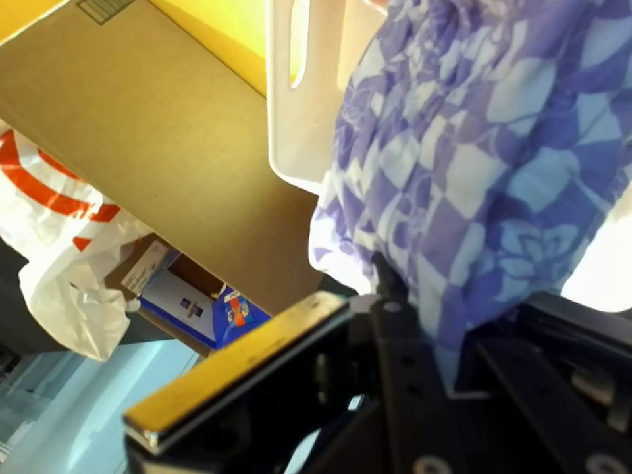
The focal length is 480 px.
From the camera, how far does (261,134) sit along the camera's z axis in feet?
2.250

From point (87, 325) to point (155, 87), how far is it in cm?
31.0

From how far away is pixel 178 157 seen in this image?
0.607 metres

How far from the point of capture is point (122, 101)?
595mm

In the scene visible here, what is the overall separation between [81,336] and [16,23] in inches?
24.28

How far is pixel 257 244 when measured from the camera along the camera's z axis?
0.624 m

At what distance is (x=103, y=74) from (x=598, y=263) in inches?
24.66

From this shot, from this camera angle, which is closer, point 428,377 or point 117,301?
point 428,377

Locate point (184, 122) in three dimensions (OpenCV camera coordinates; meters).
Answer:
(-0.171, -0.149, 0.628)

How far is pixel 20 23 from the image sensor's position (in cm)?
84.9

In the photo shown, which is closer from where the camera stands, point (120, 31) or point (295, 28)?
point (295, 28)

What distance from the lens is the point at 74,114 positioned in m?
0.561

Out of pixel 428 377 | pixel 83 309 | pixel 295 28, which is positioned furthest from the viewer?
pixel 83 309

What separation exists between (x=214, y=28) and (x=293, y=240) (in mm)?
306

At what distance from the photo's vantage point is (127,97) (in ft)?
1.971

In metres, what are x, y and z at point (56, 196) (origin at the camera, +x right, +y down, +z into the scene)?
(-0.303, -0.047, 0.566)

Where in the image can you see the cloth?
(476, 157)

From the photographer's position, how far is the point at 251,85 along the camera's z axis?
2.320 ft
